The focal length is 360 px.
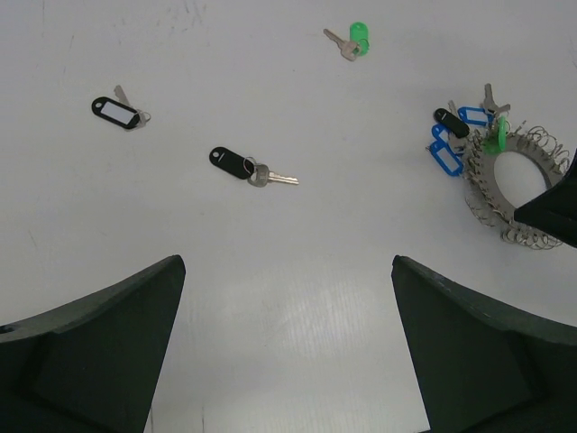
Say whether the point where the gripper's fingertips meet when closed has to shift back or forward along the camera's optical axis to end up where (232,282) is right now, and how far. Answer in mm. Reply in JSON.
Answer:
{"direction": "forward", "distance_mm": 183}

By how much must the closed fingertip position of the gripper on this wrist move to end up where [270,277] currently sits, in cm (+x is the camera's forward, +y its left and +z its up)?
(19.1, 1.8, -3.6)

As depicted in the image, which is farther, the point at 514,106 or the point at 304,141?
the point at 514,106

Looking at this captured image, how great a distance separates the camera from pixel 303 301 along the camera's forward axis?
341 millimetres

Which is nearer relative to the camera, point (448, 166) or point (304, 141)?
point (304, 141)

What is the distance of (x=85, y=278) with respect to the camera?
1.010 feet

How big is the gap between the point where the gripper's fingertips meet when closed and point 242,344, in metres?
0.199

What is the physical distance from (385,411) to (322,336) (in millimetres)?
92

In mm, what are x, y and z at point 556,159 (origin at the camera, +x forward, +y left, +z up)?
(454, -346, 82)

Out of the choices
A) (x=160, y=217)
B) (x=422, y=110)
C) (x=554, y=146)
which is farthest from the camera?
(x=554, y=146)

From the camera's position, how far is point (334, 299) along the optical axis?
348 millimetres

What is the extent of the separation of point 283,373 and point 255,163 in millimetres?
205

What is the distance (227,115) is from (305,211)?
131mm

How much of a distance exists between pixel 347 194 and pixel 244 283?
144 mm

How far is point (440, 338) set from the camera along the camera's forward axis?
10.2 cm

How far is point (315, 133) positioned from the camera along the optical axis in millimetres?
391

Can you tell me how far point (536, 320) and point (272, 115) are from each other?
0.344 m

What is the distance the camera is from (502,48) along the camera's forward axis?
486 mm

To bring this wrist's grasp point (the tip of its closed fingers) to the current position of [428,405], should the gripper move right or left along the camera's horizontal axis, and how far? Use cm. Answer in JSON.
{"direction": "right", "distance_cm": 4.5}

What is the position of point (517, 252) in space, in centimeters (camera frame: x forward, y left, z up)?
(40.5, -26.3, -3.5)

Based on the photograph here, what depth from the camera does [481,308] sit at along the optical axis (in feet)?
0.288

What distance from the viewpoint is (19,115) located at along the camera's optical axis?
332mm

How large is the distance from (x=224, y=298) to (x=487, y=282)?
0.285 meters

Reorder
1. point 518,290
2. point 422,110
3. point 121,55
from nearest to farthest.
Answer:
point 121,55
point 518,290
point 422,110

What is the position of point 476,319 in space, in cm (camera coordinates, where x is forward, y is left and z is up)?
(8.2, -4.3, -2.3)

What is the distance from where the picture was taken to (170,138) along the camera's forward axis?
0.356 meters
